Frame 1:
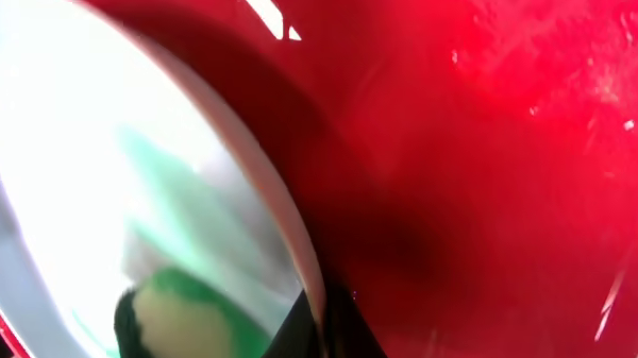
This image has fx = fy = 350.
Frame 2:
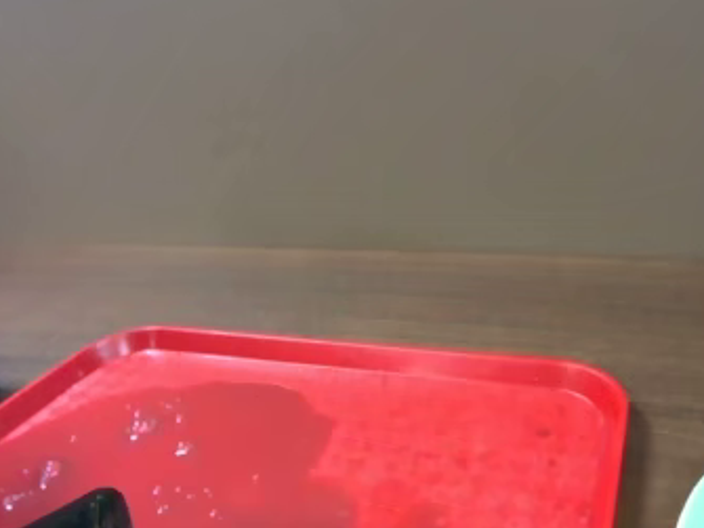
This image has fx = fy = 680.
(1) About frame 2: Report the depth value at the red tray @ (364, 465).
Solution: Around 38.9 cm.
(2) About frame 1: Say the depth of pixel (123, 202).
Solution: It's 11.5 cm away.
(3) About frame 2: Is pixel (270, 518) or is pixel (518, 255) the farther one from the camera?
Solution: I think pixel (518, 255).
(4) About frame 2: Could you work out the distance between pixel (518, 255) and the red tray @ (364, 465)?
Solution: About 31.2 cm, straight-line.
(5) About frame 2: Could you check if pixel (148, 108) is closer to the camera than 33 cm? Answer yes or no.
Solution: no
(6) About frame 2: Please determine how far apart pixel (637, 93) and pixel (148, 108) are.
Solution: About 48.1 cm.
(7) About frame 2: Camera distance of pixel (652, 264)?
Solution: I'd say 57.1 cm.
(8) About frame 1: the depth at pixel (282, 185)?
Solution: Roughly 9.1 cm.
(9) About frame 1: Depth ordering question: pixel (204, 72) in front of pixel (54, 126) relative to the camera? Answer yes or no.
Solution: yes
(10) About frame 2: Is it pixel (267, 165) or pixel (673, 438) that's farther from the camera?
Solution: Looks like pixel (267, 165).
